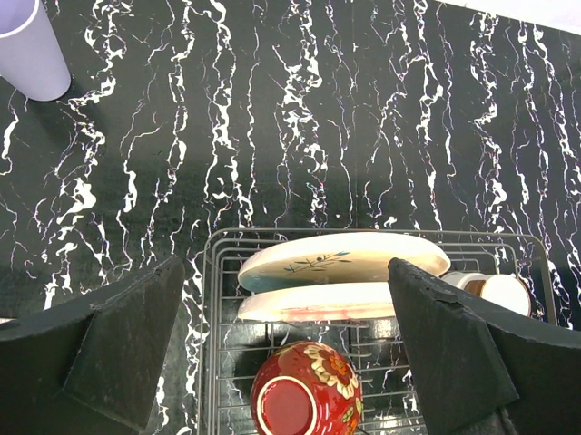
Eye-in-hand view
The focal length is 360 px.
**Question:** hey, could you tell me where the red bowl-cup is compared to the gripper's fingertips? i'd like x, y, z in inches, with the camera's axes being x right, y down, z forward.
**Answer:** (0.6, 5.5, 6.8)

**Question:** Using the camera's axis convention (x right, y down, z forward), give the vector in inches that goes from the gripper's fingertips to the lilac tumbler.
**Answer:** (-10.4, -7.1, 8.3)

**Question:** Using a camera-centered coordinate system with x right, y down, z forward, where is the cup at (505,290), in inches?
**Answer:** (9.7, 3.2, 15.9)

